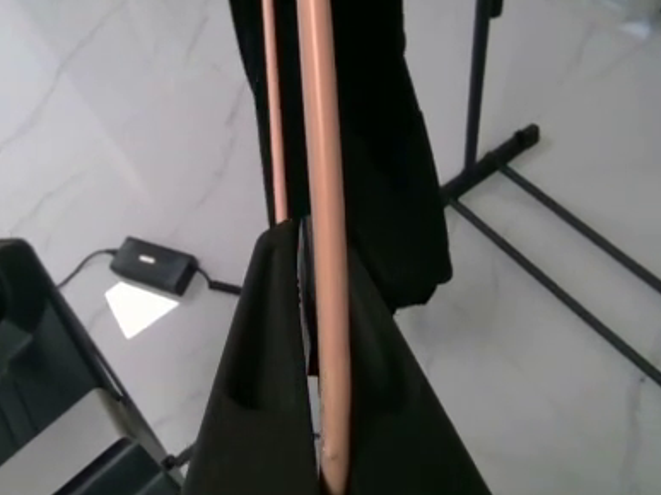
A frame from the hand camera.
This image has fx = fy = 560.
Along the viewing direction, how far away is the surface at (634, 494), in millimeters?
977
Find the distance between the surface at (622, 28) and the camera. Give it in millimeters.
1505
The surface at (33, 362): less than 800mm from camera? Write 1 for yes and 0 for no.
1
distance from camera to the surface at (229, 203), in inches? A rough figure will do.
55
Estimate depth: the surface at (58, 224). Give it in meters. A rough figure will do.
1.46
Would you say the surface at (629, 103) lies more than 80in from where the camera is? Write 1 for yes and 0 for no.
0
